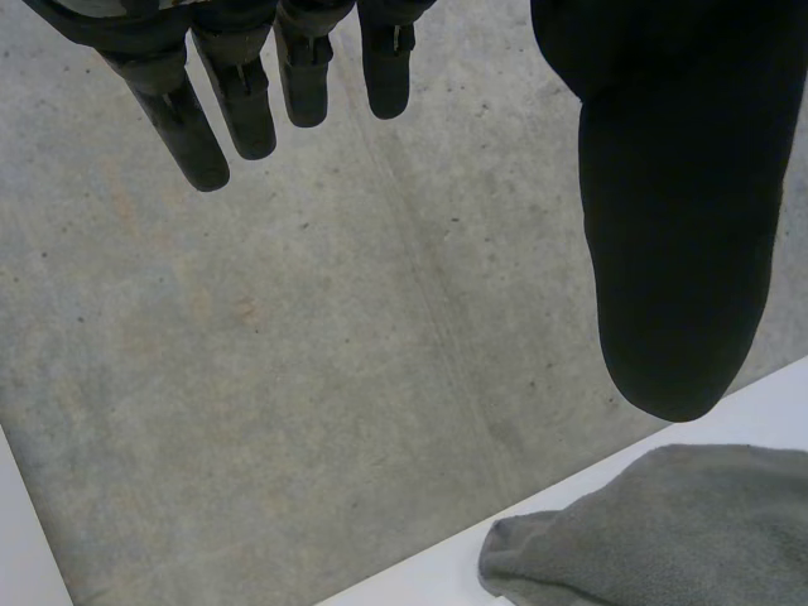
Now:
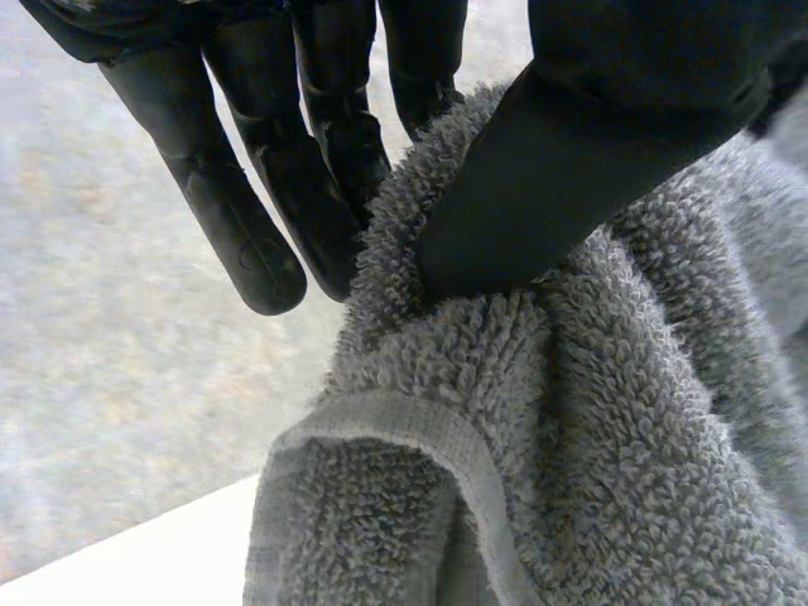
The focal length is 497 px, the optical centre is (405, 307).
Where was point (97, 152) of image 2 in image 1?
[251, 269]
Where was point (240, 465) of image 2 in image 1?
[384, 553]
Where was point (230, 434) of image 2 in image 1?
[373, 524]
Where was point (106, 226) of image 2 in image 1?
[260, 335]
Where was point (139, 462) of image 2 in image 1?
[294, 553]
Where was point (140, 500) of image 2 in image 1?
[296, 589]
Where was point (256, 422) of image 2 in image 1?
[397, 511]
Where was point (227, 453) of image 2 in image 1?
[372, 542]
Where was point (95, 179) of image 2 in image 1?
[250, 294]
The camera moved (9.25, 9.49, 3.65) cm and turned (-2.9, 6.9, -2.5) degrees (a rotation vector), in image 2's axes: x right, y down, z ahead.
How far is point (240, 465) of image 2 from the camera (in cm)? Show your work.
In image 1: (384, 553)
Lens distortion: small
Without the rotation = (384, 553) rotated by (2.9, -6.9, 2.5) degrees = (315, 523)
Disparity in x = 315 - 240 = 75 px
Pixels from centre = 315 - 405 = -90 px
Depth = (focal length × move right - pixels from centre × move ahead) / disparity = (497 × 9.25 - (-90) × 3.65) / 75 = (4597.25 - (-328.5)) / 75 = 4925.75 / 75 = 65.7 cm
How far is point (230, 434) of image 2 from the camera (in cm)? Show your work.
In image 1: (373, 524)
Lens distortion: small
Without the rotation = (373, 524) rotated by (2.9, -6.9, 2.5) degrees = (305, 495)
Disparity in x = 305 - 230 = 75 px
Pixels from centre = 305 - 405 = -100 px
Depth = (focal length × move right - pixels from centre × move ahead) / disparity = (497 × 9.25 - (-100) × 3.65) / 75 = (4597.25 - (-365)) / 75 = 4962.25 / 75 = 66.2 cm
